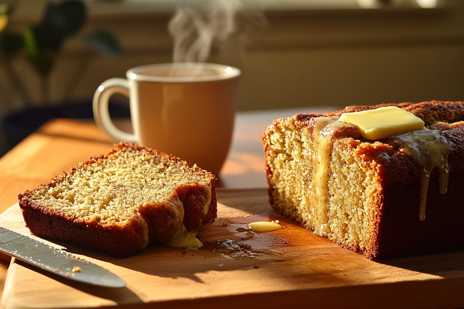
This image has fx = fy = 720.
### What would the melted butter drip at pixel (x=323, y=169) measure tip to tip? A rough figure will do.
approx. 3 inches

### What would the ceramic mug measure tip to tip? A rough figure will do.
approx. 4 inches

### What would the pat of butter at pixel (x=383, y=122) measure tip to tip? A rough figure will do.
approx. 2 inches

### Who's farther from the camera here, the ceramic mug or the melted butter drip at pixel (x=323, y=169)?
the ceramic mug

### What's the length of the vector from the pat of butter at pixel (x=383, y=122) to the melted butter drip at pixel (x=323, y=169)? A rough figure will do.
approx. 2 inches

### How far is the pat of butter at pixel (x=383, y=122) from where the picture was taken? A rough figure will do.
approx. 17 inches

